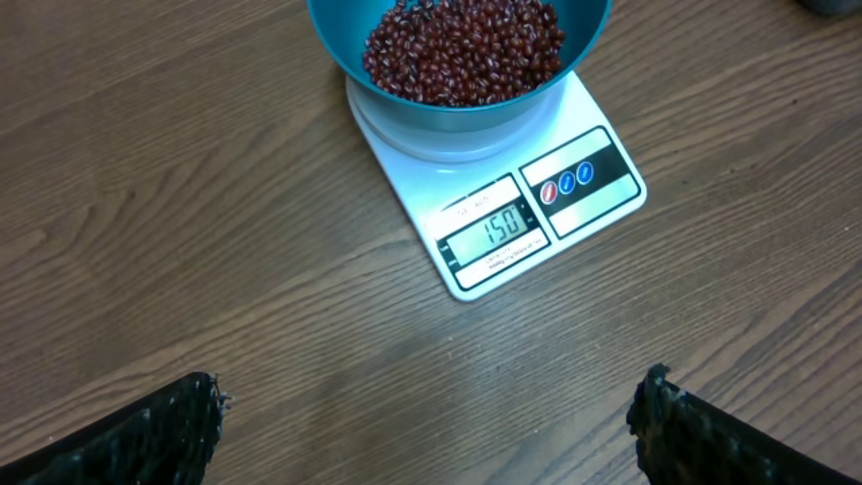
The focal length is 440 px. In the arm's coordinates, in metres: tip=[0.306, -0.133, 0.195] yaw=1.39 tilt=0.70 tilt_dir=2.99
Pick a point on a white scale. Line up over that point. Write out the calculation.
White scale: at (509, 189)
Going straight down, the gripper lands at: (438, 366)
Gap right in the image ≈ 0.048 m
Gap up in the image ≈ 0.116 m
Image right, in the arm's axes = (cos(yaw), sin(yaw)) = (cos(1.39), sin(1.39)) = (0.180, 0.984)
Image up, in the arm's axes = (-sin(yaw), cos(yaw)) = (-0.984, 0.180)
Move = gap right × image right + gap up × image up = 0.048 × (0.180, 0.984) + 0.116 × (-0.984, 0.180) = (-0.106, 0.068) m
New position = tip + move = (0.306, -0.133) + (-0.106, 0.068) = (0.200, -0.065) m
Length of the move = √((-0.106)² + 0.068²) = 0.126 m
Lined up before the move (within 0.02 m)? 0.126 ≥ 0.02, so no
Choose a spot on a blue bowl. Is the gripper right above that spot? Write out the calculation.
Blue bowl: at (345, 19)
Going straight down, the gripper lands at: (438, 366)
Gap right in the image ≈ -0.056 m
Gap up in the image ≈ 0.207 m
Image right, in the arm's axes = (cos(yaw), sin(yaw)) = (cos(1.39), sin(1.39)) = (0.180, 0.984)
Image up, in the arm's axes = (-sin(yaw), cos(yaw)) = (-0.984, 0.180)
Move = gap right × image right + gap up × image up = -0.056 × (0.180, 0.984) + 0.207 × (-0.984, 0.180) = (-0.214, -0.018) m
New position = tip + move = (0.306, -0.133) + (-0.214, -0.018) = (0.092, -0.151) m
Length of the move = √((-0.214)² + (-0.018)²) = 0.215 m
Lined up (within 0.02 m)? 0.215 ≥ 0.02, so no
